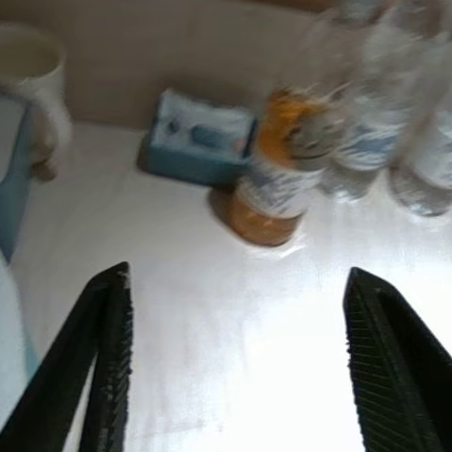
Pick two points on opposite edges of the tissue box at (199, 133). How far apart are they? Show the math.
True span ≈ 7.5 cm
Edges: (187, 181), (207, 104)
Span in the image = √((207 − 187)² + (181 − 104)²) = 80 px
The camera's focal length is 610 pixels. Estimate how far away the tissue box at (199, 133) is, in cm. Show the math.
Distance from the camera = focal length × true span ÷ span in the image = 610 × 7.5 ÷ 80 = 57.2 cm
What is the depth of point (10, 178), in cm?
44.1
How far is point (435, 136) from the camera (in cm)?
58.6
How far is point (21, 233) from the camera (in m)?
0.53
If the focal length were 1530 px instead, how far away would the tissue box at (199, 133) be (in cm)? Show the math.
Distance from the camera = focal length × true span ÷ span in the image = 1530 × 7.5 ÷ 80 = 143.4 cm
